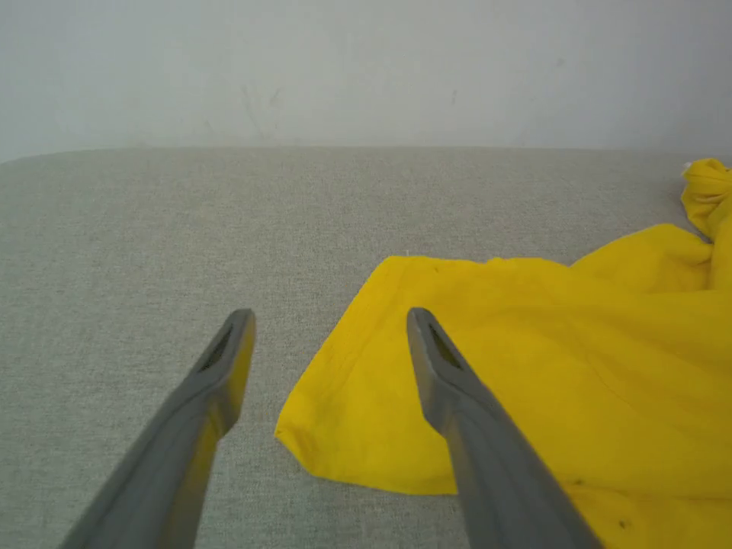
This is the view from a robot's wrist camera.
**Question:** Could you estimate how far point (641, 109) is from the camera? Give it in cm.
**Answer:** 53.4 cm

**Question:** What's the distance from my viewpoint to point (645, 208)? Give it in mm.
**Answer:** 315 mm

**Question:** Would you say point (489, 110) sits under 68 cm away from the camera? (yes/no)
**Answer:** Yes

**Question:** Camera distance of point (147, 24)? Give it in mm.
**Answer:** 390 mm

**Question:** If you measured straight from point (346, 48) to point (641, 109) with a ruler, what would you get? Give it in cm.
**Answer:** 42.3 cm

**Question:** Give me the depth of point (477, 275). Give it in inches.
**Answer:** 8.6 in

